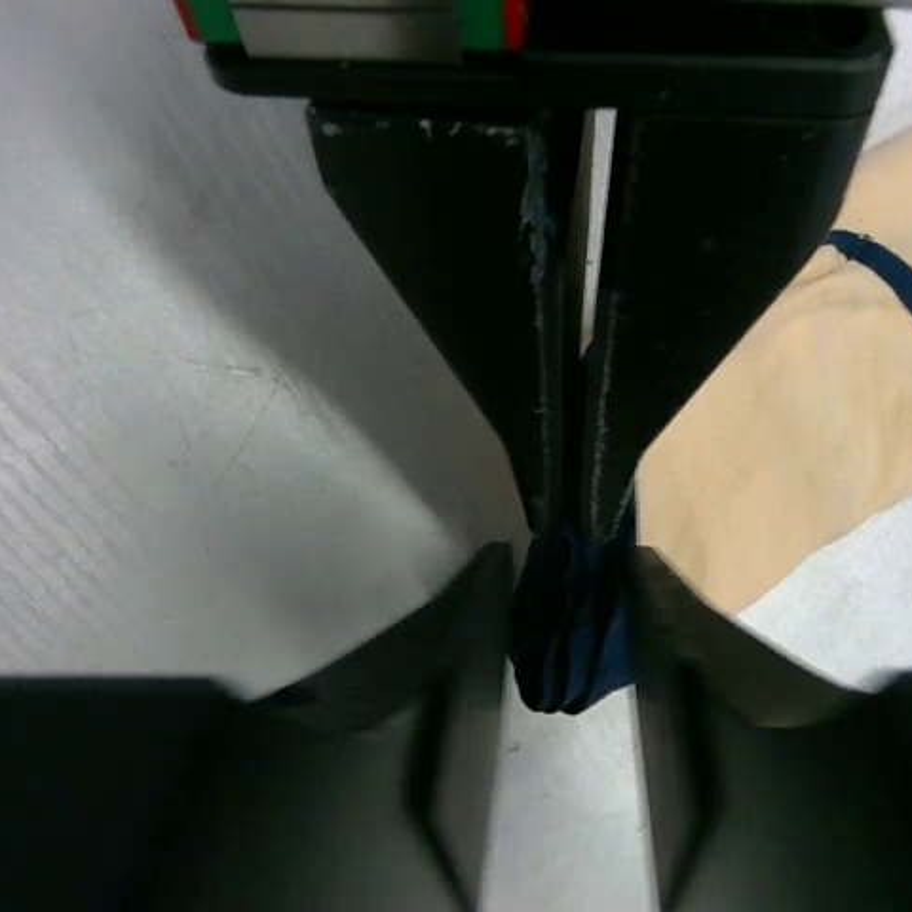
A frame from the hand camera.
- Is the tan cloth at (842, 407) on the gripper's line, within 50 millimetres?
- no
- fingertips to the tan cloth, forward component along the tool axis only? In mm, please.
- Estimated 51 millimetres.
